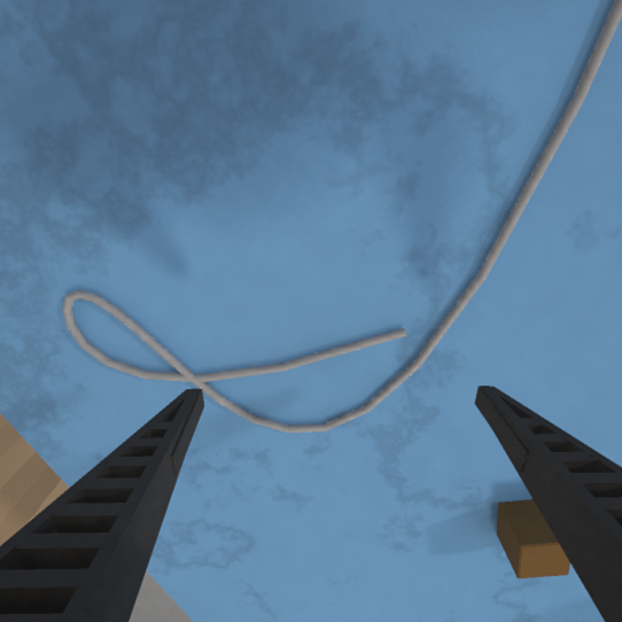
Q1. How far apart, point to point, are the spot at (150, 366) and the spot at (302, 7)?
A: 6.9 centimeters
B: 13.5 centimeters
A1. B

Q2. How far apart, point to point, are the spot at (284, 603) and the block at (529, 541)?
A: 1.9 centimeters
B: 3.7 centimeters
C: 13.9 centimeters
D: 7.2 centimeters
A2. C

Q3. How far apart, point to point, are the spot at (311, 123) and the spot at (68, 245)?
A: 18.0 centimeters
B: 9.6 centimeters
C: 5.1 centimeters
D: 33.6 centimeters
A3. B

Q4. How far apart, point to point, are the spot at (490, 78) and the spot at (312, 134)?
A: 5.5 centimeters
B: 3.0 centimeters
A4. A

Q5. Is the block at (529, 541) or the spot at (68, 245) the nearer one?
A: the spot at (68, 245)
B: the block at (529, 541)
A5. A

Q6. Give me the range from the camera to the spot at (490, 78).
A: 21.4 centimeters
B: 5.7 centimeters
C: 2.9 centimeters
D: 11.0 centimeters
A6. D

Q7. Does the spot at (284, 603) lie farther from the camera than the spot at (302, 7)?
A: No
B: Yes
A7. B

